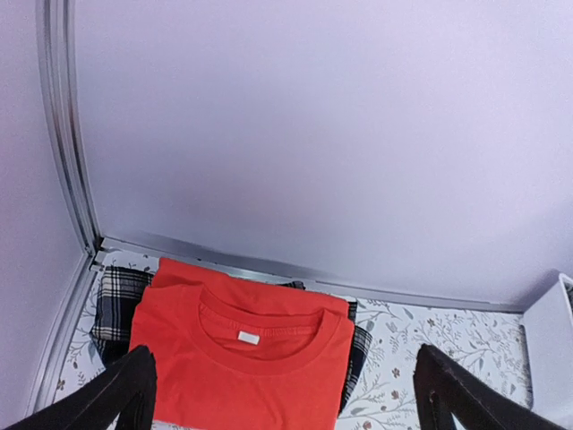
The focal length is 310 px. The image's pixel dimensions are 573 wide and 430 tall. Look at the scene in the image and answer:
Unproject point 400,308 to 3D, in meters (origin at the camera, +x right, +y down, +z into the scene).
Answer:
(0.223, 0.186, 0.535)

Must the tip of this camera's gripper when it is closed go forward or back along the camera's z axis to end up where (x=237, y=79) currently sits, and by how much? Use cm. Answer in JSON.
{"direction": "forward", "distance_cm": 19.3}

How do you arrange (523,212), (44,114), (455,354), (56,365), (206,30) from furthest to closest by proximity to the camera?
(455,354) → (523,212) → (56,365) → (44,114) → (206,30)

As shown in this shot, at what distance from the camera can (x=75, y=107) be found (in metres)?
0.299

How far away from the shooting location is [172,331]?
32.5 centimetres

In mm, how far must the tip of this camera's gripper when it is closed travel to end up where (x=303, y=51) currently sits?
266

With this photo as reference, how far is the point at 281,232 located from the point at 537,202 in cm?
42.9

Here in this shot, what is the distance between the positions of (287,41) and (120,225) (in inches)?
14.99

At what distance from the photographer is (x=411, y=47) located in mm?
252

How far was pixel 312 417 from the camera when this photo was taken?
30.3cm

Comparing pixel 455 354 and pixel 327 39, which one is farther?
pixel 455 354

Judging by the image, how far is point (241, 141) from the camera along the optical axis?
0.340 meters

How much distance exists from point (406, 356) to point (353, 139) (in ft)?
1.261

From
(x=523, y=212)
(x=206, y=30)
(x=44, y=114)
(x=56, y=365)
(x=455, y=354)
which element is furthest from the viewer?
(x=455, y=354)

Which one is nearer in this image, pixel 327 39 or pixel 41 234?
pixel 327 39

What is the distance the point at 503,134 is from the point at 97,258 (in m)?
0.627

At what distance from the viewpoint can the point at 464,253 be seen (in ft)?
1.564

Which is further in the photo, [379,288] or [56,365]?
[379,288]

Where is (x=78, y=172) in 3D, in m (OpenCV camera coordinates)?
(-0.287, -0.054, 0.359)

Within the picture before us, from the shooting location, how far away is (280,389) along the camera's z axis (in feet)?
1.036

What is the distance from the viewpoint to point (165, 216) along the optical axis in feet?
1.417

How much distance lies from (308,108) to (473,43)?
192 millimetres

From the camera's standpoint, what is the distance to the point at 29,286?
28.6 centimetres

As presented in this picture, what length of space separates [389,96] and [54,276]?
19.66 inches

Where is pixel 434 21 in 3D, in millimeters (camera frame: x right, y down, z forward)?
(144, -181, 230)

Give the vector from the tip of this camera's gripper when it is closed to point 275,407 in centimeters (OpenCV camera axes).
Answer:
(-1.0, 17.3, 20.8)

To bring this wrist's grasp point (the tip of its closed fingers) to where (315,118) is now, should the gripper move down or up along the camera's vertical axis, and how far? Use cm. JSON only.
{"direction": "up", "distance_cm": 15.1}
